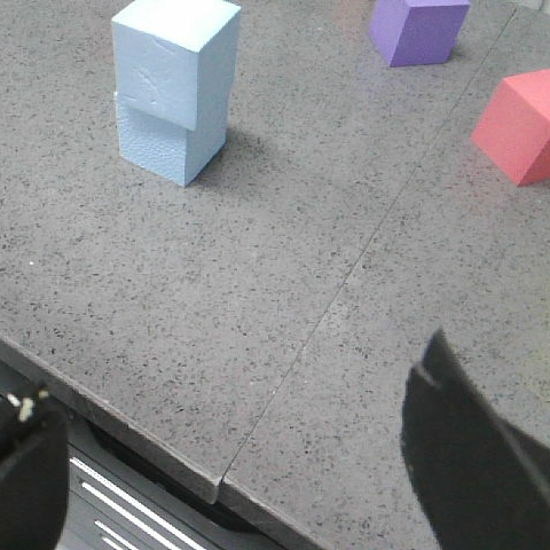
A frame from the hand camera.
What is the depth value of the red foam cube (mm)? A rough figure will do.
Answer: approx. 426 mm
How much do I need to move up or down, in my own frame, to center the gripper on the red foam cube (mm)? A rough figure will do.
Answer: 13 mm up
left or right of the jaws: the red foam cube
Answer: right
